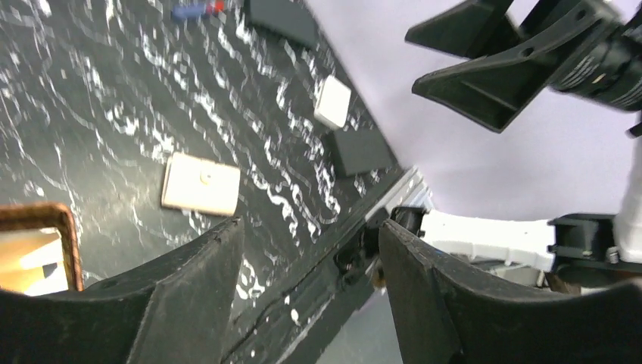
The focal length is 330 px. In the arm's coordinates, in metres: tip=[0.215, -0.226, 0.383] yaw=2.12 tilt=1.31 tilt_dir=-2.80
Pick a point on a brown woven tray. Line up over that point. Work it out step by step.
Brown woven tray: at (38, 215)
Going straight down, the gripper lands at: (137, 277)
Gap right in the image ≈ -0.115 m
Gap up in the image ≈ 0.056 m
Image right, in the arm's axes = (cos(yaw), sin(yaw)) = (cos(2.12), sin(2.12)) = (-0.522, 0.853)
Image up, in the arm's axes = (-sin(yaw), cos(yaw)) = (-0.853, -0.522)
Move = gap right × image right + gap up × image up = -0.115 × (-0.522, 0.853) + 0.056 × (-0.853, -0.522) = (0.012, -0.127) m
New position = tip + move = (0.215, -0.226) + (0.012, -0.127) = (0.227, -0.353) m
Distance to move = √(0.012² + (-0.127)²) = 0.128 m
Already lined up (within 0.02 m)? 0.128 ≥ 0.02, so no
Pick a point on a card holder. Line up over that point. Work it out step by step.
Card holder: at (201, 183)
Going straight down, the gripper lands at: (137, 277)
Gap right in the image ≈ 0.060 m
Gap up in the image ≈ 0.137 m
Image right, in the arm's axes = (cos(yaw), sin(yaw)) = (cos(2.12), sin(2.12)) = (-0.522, 0.853)
Image up, in the arm's axes = (-sin(yaw), cos(yaw)) = (-0.853, -0.522)
Move = gap right × image right + gap up × image up = 0.060 × (-0.522, 0.853) + 0.137 × (-0.853, -0.522) = (-0.148, -0.020) m
New position = tip + move = (0.215, -0.226) + (-0.148, -0.020) = (0.067, -0.246) m
Distance to move = √((-0.148)² + (-0.020)²) = 0.149 m
Already lined up (within 0.02 m)? 0.149 ≥ 0.02, so no
